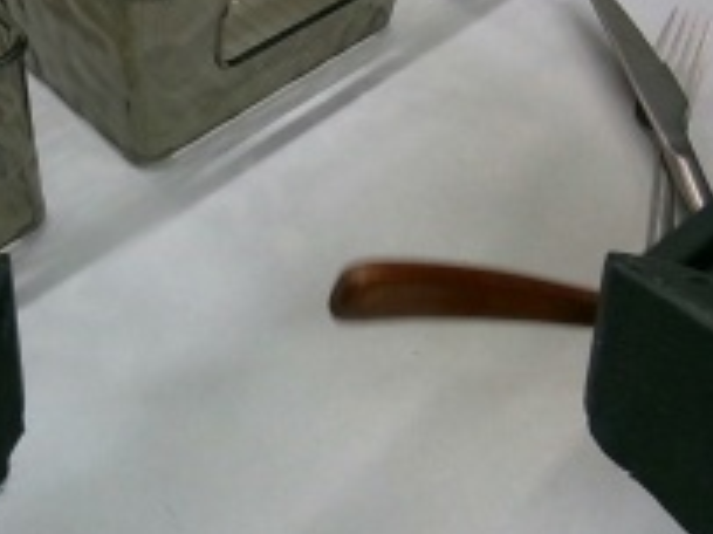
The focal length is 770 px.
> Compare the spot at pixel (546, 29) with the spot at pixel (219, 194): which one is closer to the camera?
Pretty sure it's the spot at pixel (219, 194).
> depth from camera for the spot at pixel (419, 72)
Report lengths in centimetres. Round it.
I'd estimate 34 centimetres.
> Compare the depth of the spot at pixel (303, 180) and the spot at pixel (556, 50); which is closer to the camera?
Closer: the spot at pixel (303, 180)
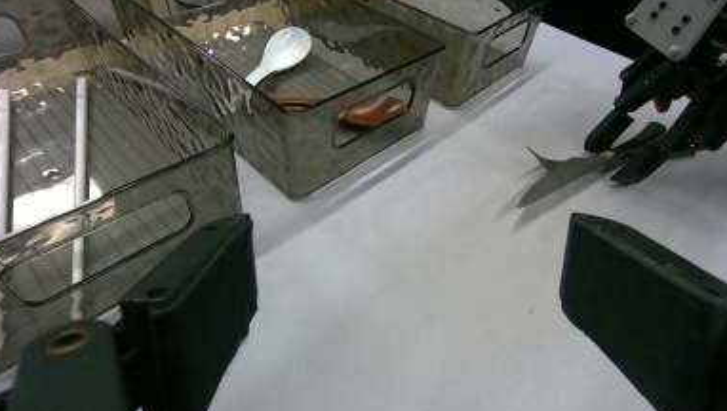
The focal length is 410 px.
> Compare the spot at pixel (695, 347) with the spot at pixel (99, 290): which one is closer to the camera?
Pretty sure it's the spot at pixel (695, 347).
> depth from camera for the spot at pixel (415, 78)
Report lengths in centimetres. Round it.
I'd estimate 31 centimetres.
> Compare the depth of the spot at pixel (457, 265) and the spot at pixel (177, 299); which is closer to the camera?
Closer: the spot at pixel (177, 299)
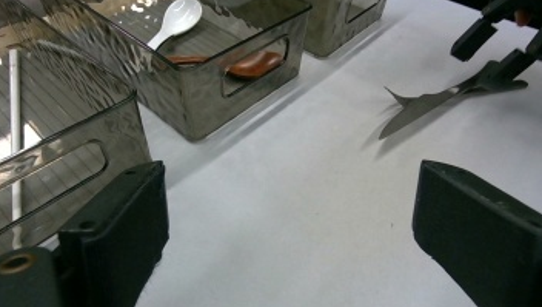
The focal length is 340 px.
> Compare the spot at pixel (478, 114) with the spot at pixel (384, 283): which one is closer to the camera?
Pretty sure it's the spot at pixel (384, 283).
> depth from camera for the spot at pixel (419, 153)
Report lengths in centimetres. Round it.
I'd estimate 30 centimetres.
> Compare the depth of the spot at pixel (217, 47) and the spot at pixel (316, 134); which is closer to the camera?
Closer: the spot at pixel (316, 134)
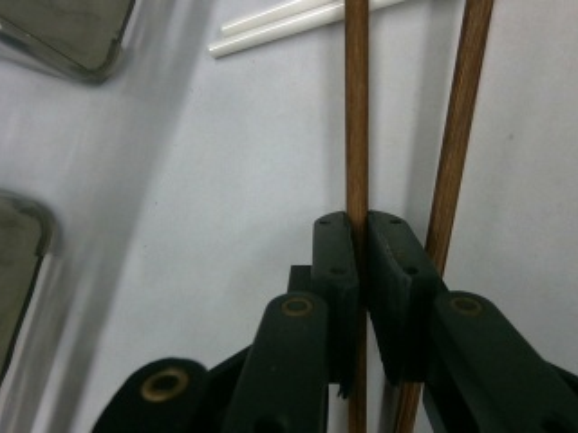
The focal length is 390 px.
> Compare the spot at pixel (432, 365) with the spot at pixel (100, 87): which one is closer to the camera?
Pretty sure it's the spot at pixel (432, 365).
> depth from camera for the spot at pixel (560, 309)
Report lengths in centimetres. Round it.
I'd estimate 10 centimetres.
